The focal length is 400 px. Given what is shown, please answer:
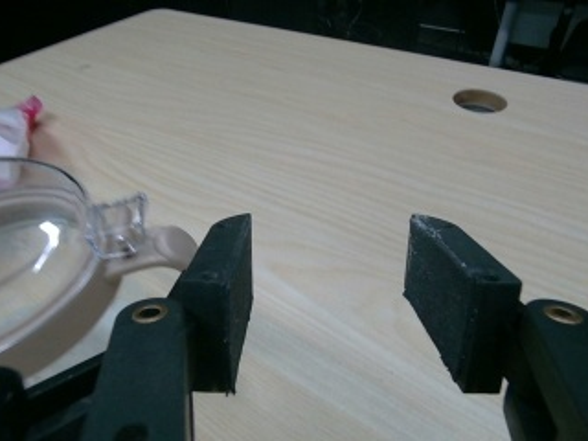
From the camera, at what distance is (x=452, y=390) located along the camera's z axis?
186mm

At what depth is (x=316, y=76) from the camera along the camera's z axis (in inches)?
17.42

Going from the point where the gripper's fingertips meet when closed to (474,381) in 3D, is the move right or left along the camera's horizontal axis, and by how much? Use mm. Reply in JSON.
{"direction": "right", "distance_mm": 25}

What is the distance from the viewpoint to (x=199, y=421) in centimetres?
18.1

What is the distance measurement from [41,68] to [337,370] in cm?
52.2

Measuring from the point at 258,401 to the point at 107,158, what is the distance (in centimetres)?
25.0

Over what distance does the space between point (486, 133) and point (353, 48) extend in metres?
0.224

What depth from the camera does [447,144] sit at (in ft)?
1.094

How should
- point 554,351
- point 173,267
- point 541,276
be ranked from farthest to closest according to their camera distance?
1. point 541,276
2. point 173,267
3. point 554,351

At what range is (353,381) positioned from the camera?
19.2 centimetres

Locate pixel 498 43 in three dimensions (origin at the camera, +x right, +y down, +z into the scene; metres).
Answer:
(0.733, -0.635, 1.417)

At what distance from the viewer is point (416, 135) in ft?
1.132

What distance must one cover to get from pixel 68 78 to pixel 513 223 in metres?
0.492

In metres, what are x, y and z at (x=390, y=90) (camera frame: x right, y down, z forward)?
(0.099, -0.133, 0.408)

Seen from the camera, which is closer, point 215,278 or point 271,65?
point 215,278

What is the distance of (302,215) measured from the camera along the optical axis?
277 mm

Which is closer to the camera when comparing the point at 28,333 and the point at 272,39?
the point at 28,333

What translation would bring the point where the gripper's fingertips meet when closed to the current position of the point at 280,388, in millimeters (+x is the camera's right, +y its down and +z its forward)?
(-16, 74, 79)

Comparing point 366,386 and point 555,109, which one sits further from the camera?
point 555,109

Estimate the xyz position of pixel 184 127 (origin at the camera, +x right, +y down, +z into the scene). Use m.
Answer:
(-0.102, -0.087, 0.373)

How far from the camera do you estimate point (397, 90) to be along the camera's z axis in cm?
40.7

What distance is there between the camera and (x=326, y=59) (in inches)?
18.60

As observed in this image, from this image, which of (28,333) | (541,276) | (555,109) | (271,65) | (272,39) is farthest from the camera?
(272,39)

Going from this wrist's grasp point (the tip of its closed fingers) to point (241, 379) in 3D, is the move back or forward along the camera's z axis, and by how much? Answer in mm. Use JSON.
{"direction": "forward", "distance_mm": 83}

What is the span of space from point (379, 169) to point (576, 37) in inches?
38.83

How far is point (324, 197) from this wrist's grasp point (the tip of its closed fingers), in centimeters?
18.1

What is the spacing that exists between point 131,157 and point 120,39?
317 millimetres
